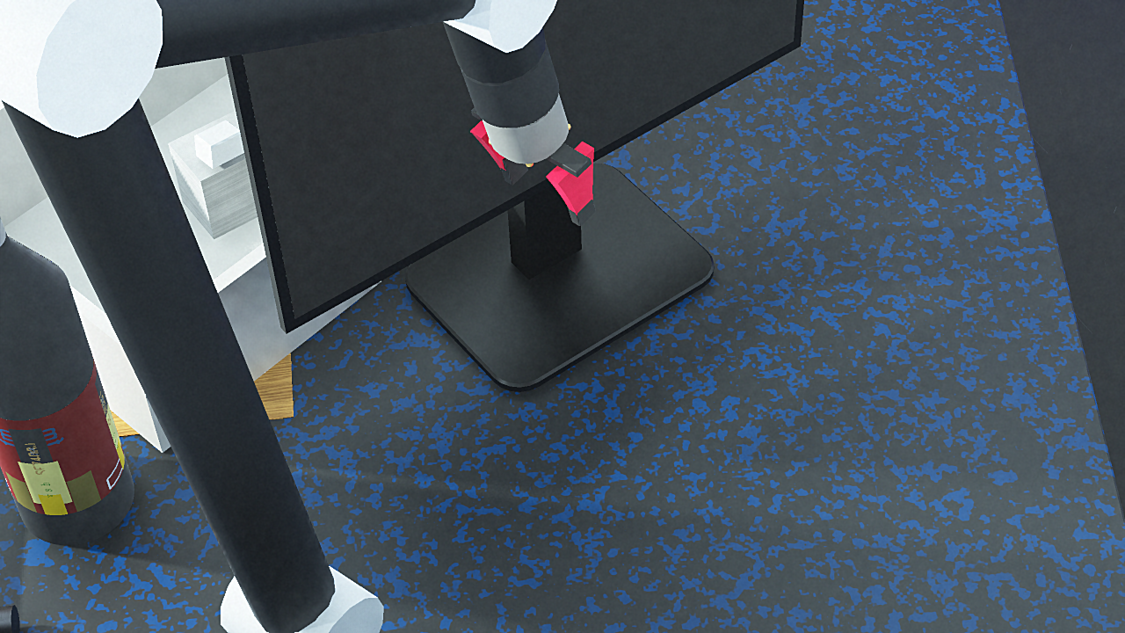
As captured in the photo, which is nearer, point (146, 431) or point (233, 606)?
point (233, 606)

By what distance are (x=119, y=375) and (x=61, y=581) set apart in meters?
0.16

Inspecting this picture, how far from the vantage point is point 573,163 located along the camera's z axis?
4.249 feet

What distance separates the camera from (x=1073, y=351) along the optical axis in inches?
64.19

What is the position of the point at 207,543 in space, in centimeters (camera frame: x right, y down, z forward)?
(-26.8, 17.2, 153.4)

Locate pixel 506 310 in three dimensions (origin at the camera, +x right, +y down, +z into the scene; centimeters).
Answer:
(-4.6, -0.5, 166.2)

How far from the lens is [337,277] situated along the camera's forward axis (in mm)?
1509

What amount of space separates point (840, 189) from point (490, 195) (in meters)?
0.35

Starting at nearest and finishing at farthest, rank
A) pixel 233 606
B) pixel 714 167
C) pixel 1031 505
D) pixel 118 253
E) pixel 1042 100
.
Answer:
pixel 118 253 < pixel 233 606 < pixel 1031 505 < pixel 714 167 < pixel 1042 100

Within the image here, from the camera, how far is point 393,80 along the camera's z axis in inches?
55.59

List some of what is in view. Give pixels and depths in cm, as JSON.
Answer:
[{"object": "monitor", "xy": [419, 179], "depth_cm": 149.7}]

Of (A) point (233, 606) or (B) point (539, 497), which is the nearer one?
(A) point (233, 606)

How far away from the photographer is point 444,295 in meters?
1.67

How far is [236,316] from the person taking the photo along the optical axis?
1.57 m

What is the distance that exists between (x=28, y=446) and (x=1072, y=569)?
0.76 metres

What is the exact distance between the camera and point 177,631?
4.870 feet

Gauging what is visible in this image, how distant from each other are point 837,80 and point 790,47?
16.0 cm

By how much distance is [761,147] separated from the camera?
1790 millimetres
